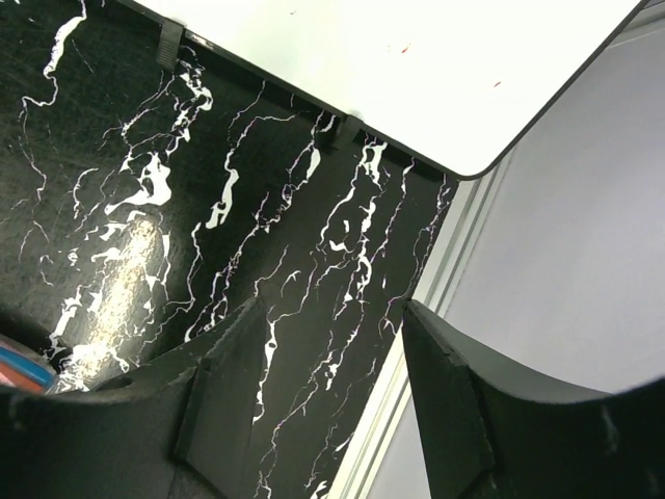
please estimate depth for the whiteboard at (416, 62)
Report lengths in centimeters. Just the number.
30.7
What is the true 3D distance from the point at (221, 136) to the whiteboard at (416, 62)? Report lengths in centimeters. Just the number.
16.2
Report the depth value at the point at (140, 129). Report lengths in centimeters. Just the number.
30.4
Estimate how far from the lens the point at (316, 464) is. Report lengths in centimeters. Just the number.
40.0
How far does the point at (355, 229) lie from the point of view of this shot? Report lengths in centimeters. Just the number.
37.9
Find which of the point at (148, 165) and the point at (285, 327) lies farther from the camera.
point at (285, 327)
